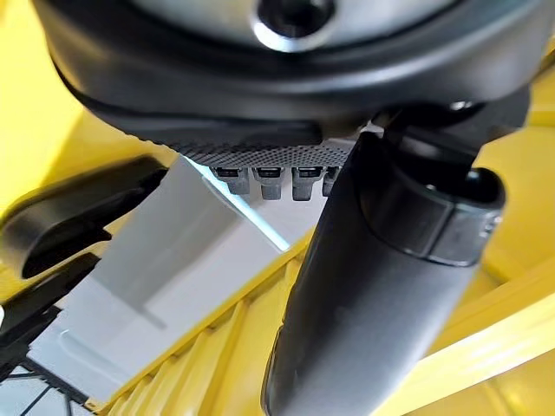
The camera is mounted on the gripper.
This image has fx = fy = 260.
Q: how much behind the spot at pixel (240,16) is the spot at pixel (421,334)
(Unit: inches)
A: 0.8 inches
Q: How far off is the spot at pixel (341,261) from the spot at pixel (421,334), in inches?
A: 1.0 inches
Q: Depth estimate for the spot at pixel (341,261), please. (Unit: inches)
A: 2.4 inches
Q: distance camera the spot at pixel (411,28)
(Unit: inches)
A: 1.6 inches
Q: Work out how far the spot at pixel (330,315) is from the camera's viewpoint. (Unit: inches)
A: 2.6 inches
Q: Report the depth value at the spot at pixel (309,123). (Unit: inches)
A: 2.3 inches
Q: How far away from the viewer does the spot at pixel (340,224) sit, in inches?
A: 2.4 inches
